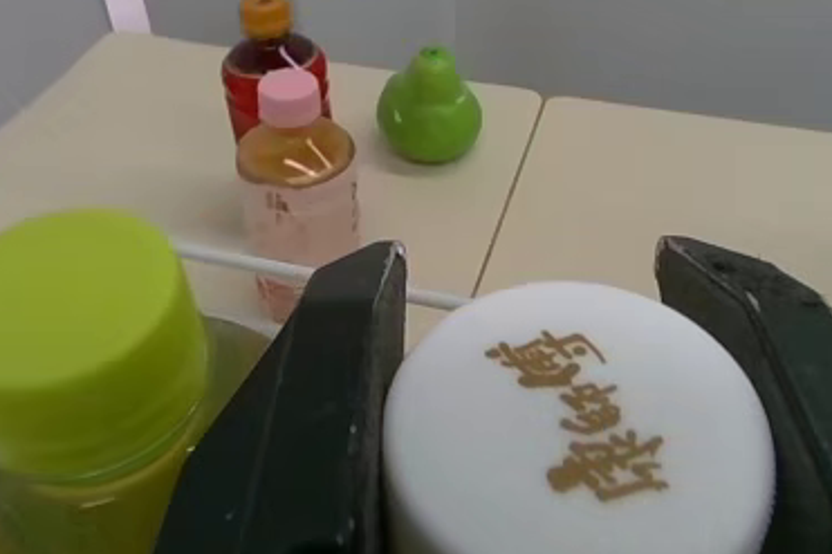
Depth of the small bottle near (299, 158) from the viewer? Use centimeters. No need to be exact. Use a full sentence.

Looking through the camera, the small bottle near (299, 158) is about 43 cm away.

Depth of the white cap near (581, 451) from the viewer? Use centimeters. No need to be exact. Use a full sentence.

Looking through the camera, the white cap near (581, 451) is about 7 cm away.

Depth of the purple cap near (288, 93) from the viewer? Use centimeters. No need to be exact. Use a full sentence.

Looking through the camera, the purple cap near (288, 93) is about 43 cm away.

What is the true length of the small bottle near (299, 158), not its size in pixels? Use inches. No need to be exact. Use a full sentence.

The longest measurement of the small bottle near (299, 158) is around 4 in.

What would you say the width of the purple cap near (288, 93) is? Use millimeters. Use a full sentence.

The real-world width of the purple cap near (288, 93) is close to 29 mm.

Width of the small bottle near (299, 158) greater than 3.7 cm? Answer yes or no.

yes

